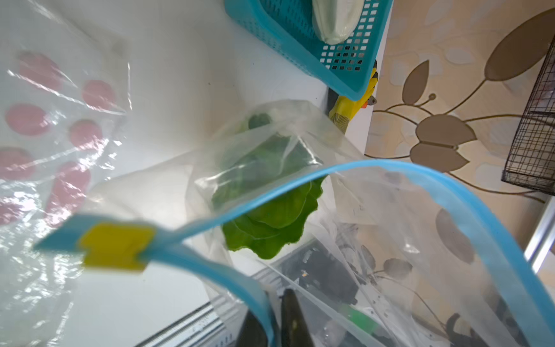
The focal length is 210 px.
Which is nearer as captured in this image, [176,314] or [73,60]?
[73,60]

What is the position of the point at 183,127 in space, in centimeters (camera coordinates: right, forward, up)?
(-12.2, 27.8, 5.5)

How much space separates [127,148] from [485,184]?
76.5 cm

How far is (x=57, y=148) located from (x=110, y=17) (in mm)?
128

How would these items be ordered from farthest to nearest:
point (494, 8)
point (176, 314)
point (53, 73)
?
point (494, 8) > point (176, 314) > point (53, 73)

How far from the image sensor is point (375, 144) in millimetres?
726

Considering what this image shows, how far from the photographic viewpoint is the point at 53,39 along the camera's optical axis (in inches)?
7.29

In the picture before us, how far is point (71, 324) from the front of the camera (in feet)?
0.803

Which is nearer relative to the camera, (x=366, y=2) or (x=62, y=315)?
(x=62, y=315)

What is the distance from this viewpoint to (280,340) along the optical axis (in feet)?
0.239

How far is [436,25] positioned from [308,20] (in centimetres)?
42.9

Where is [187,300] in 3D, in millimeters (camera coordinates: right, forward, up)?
(-152, 351, -200)

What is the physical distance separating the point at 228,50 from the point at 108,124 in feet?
0.559

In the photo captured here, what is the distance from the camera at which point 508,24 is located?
486mm

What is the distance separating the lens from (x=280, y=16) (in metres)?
0.337

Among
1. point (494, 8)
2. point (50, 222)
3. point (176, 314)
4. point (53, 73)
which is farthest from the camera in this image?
point (494, 8)

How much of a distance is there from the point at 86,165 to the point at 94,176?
1.3cm

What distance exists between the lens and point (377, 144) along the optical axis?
0.724m

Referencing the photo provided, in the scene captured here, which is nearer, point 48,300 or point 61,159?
point 61,159

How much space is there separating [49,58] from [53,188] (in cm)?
11.1

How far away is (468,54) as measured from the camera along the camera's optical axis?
53.7 cm

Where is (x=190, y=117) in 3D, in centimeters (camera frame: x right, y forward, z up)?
(-11.4, 28.1, 6.9)

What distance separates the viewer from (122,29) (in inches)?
8.44
